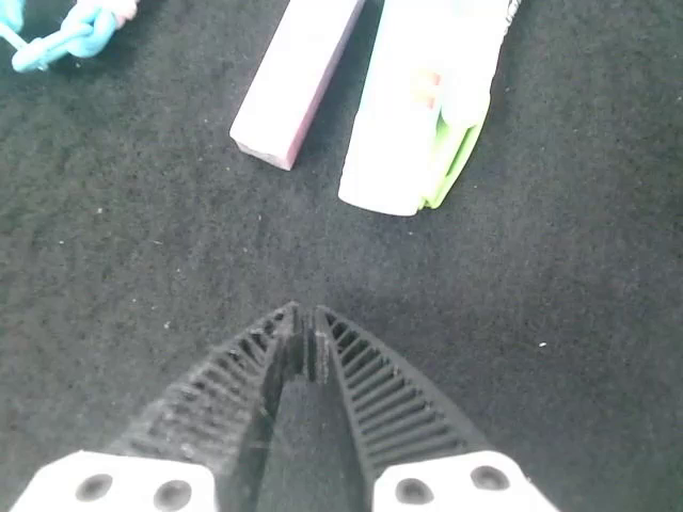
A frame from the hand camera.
[request] From this vantage point, how far off is the surface at (x=605, y=248) (meters)?
[reply] roughly 0.143 m
[request] Depth of the surface at (x=521, y=30) from the viewer (meters)?
[reply] roughly 0.148 m
[request] depth of the surface at (x=273, y=131)
(in meters)
[reply] roughly 0.138 m
[request] The surface at (x=512, y=240) to the surface at (x=650, y=344), how far (meters)?
[reply] roughly 0.049 m
[request] How far is the surface at (x=447, y=27) from where the picture was taken (meters)?
[reply] roughly 0.131 m
